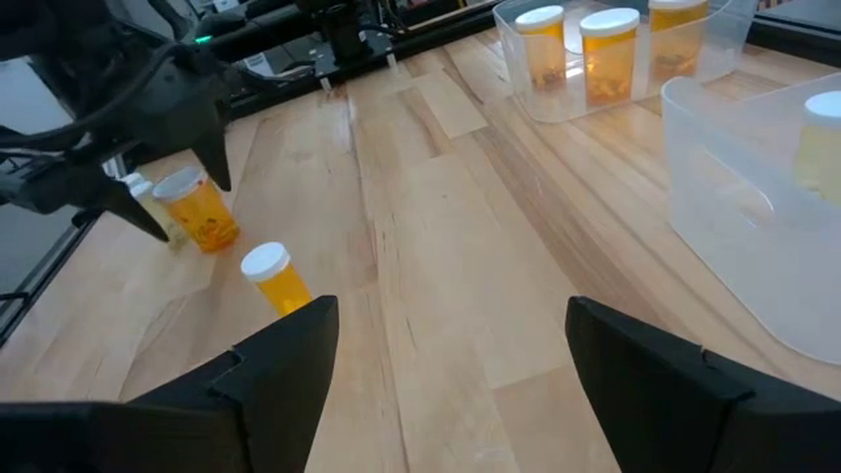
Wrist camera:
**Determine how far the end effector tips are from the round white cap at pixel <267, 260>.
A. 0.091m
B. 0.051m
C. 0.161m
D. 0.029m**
C

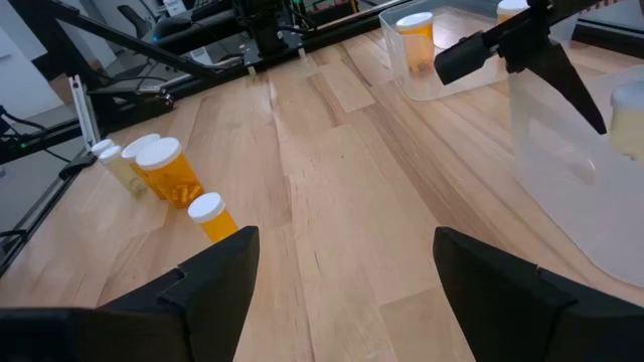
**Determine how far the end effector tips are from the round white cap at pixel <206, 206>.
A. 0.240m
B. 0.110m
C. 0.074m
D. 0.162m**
D

